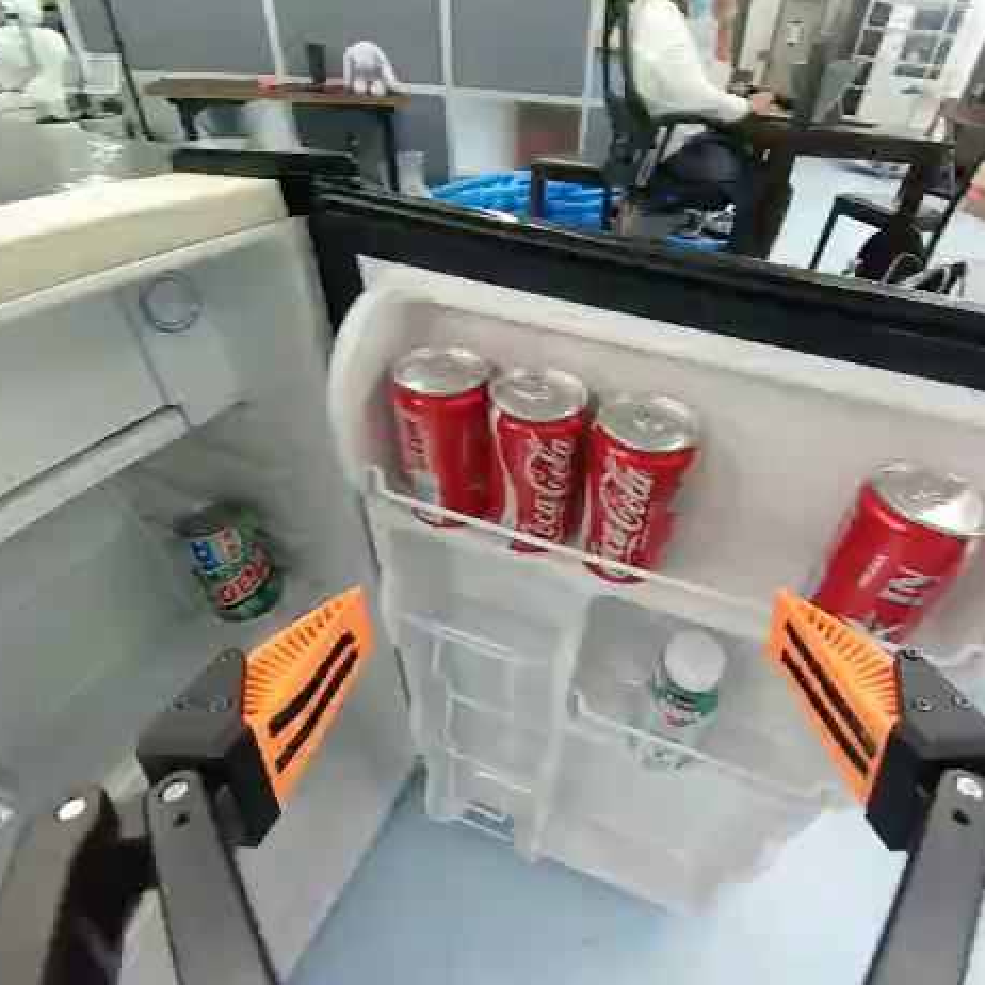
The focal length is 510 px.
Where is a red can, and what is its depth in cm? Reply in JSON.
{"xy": [911, 531], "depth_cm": 22.7}
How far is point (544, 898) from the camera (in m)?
0.665
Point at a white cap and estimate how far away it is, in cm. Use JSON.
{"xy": [691, 659], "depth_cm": 35.5}
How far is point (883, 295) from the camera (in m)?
0.229
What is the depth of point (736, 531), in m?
0.310
